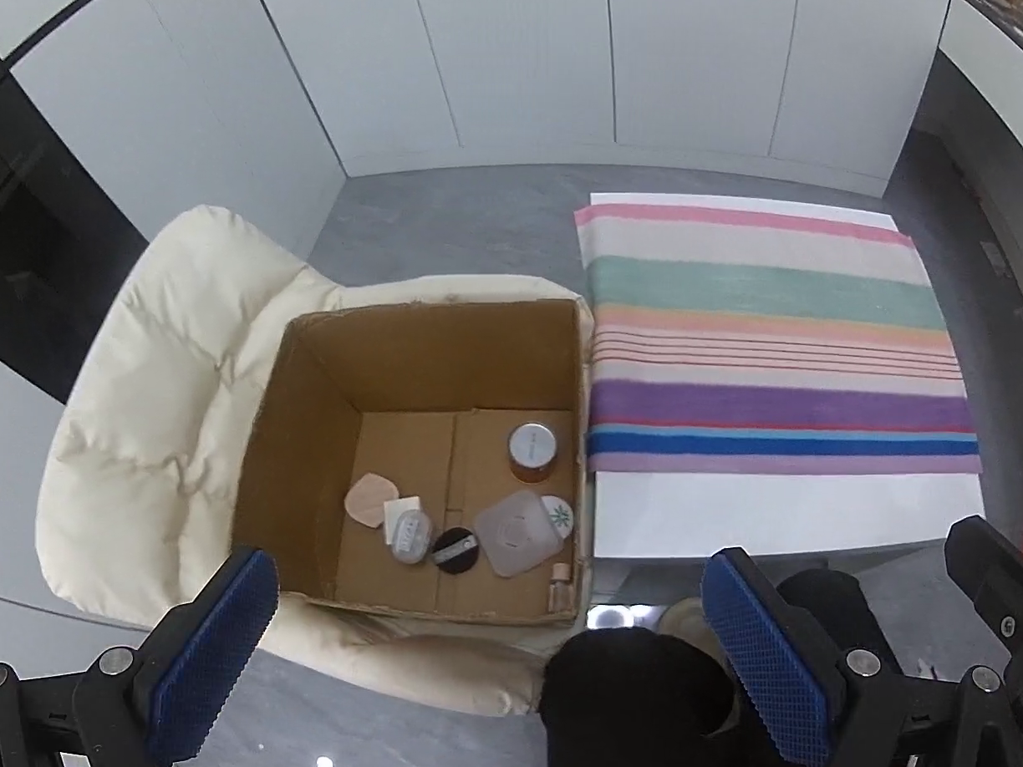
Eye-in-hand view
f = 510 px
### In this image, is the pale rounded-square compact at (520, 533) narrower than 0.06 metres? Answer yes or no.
no

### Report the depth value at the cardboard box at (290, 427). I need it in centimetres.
50.9 centimetres

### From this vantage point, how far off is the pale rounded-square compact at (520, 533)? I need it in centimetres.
54.3 centimetres

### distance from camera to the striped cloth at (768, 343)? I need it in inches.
22.9 inches

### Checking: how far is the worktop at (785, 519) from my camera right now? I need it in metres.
0.490 metres

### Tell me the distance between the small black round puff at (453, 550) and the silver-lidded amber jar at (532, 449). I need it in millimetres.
142 millimetres

